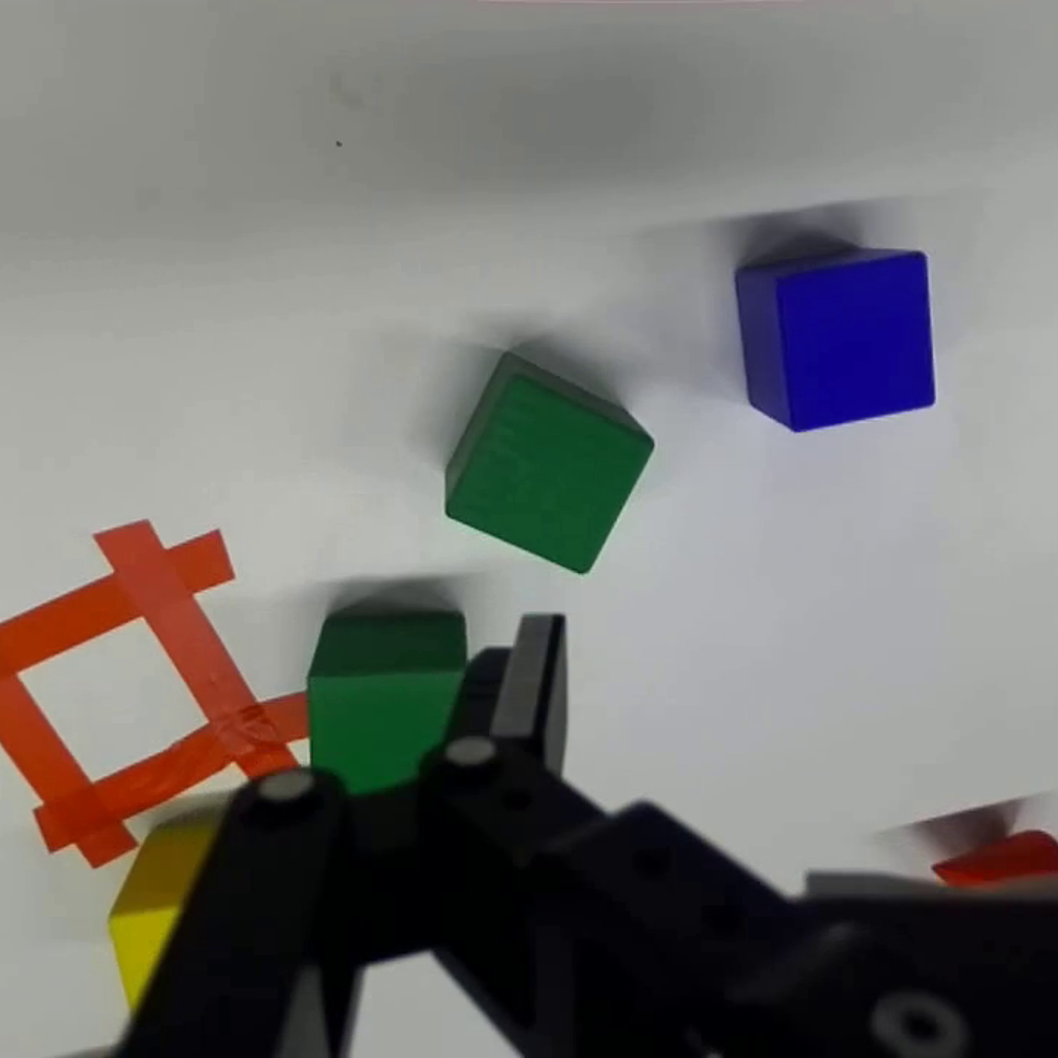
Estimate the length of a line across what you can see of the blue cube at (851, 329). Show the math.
Real size ≈ 6.1 cm
Opposite edges: (743, 342), (930, 320)
Apparent size = √((930 - 743)² + (342 - 320)²) = 188 px
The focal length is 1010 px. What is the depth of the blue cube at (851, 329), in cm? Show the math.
Depth = focal length × real size / apparent size = 1010 × 6.1 / 188 = 32.8 cm
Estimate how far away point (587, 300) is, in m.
0.344
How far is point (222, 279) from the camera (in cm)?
32.0
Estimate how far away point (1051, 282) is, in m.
0.375
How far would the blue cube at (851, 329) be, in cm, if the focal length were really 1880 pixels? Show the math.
Depth = focal length × real size / apparent size = 1880 × 6.1 / 188 = 61.0 cm
